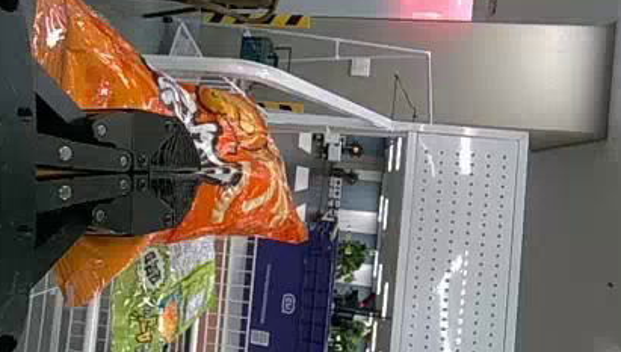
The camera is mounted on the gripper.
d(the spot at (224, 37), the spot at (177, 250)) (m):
2.19
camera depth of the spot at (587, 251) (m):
2.08
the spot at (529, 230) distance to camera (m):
2.74
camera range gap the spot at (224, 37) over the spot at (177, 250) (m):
1.86
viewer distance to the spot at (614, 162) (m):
1.95
